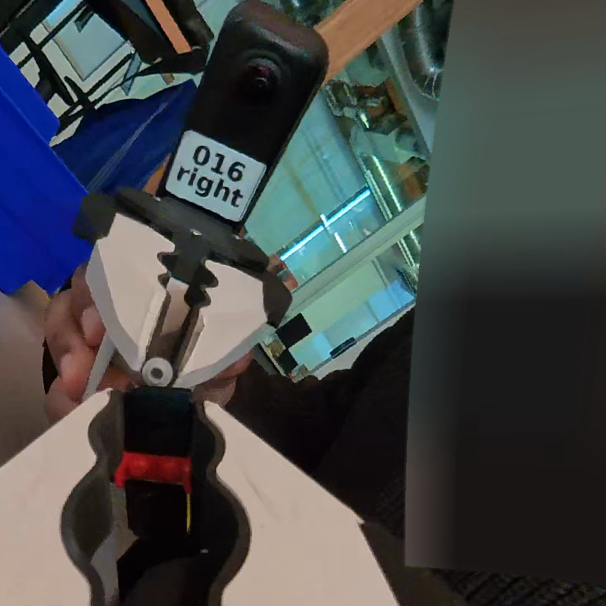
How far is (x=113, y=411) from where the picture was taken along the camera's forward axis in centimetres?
11.7

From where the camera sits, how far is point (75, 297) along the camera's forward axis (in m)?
0.243

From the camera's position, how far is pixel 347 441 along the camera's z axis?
342mm

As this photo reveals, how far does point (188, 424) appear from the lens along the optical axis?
0.137 meters

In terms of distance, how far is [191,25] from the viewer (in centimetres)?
164.3

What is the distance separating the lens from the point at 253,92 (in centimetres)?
27.8
